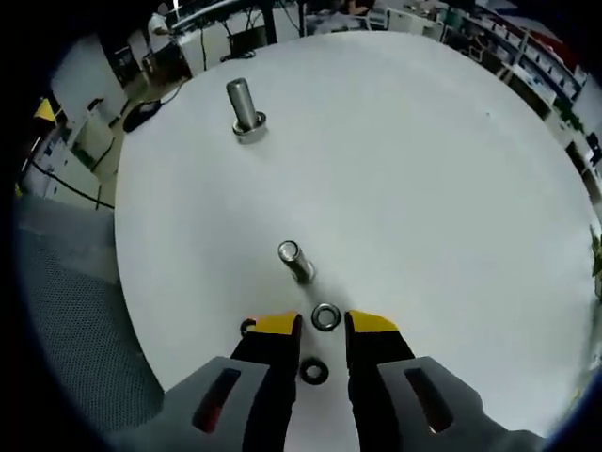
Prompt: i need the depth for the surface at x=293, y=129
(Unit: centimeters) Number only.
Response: 18.9

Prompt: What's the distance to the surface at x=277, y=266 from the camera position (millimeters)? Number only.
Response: 136

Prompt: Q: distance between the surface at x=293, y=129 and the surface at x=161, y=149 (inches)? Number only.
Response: 7.7

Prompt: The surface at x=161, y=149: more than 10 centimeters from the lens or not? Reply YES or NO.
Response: YES

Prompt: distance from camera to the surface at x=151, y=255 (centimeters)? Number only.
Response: 14.2

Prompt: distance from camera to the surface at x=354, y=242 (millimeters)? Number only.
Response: 141

